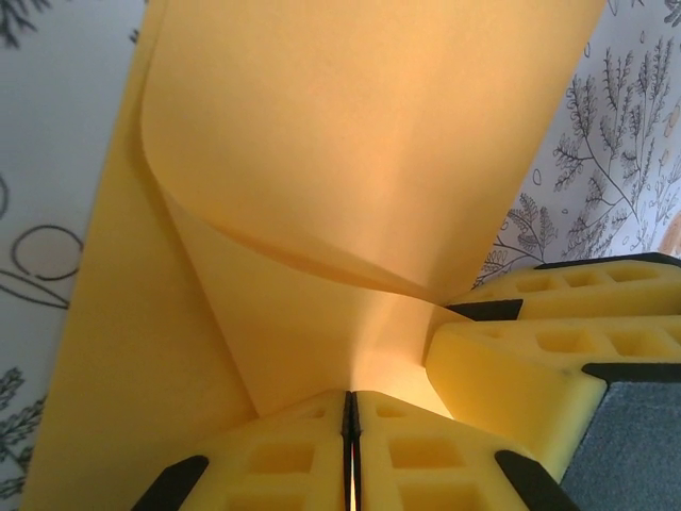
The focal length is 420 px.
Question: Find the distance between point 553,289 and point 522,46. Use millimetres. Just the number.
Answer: 62

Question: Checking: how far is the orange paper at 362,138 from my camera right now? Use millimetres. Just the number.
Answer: 72

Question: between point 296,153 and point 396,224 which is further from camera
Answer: point 396,224

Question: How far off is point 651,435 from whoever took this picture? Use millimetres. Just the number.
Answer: 74

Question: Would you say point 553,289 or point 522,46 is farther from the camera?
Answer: point 553,289

